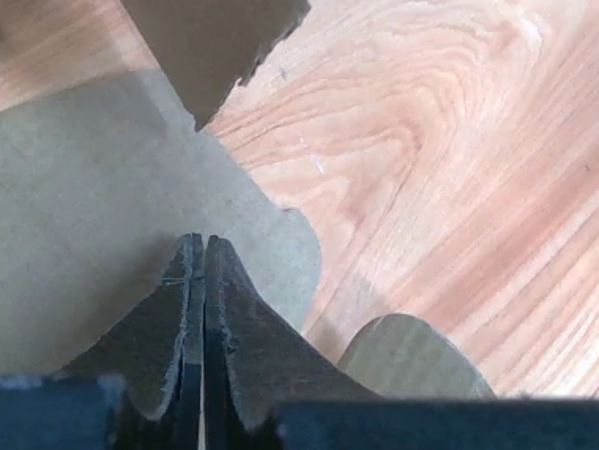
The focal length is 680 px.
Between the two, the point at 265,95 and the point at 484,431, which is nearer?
the point at 484,431

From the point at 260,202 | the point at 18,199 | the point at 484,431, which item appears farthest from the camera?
the point at 260,202

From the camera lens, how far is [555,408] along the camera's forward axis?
0.036m

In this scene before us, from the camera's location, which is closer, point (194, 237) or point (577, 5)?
point (194, 237)

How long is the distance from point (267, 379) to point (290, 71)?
0.358 feet

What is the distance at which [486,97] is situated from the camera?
0.197 metres

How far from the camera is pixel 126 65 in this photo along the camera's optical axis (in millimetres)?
153

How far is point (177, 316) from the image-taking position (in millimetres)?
99

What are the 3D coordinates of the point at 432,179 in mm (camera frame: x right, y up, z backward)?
(34, 12, -185)

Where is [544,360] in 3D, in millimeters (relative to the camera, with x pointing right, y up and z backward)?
(63, -35, -190)

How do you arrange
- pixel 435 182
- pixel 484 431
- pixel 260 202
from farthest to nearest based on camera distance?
1. pixel 435 182
2. pixel 260 202
3. pixel 484 431

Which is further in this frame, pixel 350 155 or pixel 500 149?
pixel 500 149

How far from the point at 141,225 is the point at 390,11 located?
0.303 feet

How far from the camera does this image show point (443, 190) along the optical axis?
186 mm

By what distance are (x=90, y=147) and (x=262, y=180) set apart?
1.64 inches

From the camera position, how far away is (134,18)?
0.498 ft

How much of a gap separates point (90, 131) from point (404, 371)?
9.3cm

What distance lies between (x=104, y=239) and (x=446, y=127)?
9.8cm

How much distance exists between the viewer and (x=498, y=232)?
19.1 cm

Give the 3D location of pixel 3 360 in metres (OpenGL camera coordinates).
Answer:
(-0.060, -0.028, -0.134)

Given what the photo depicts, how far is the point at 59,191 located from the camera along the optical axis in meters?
0.142

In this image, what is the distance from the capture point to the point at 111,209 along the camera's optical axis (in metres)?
0.147

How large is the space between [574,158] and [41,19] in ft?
0.499
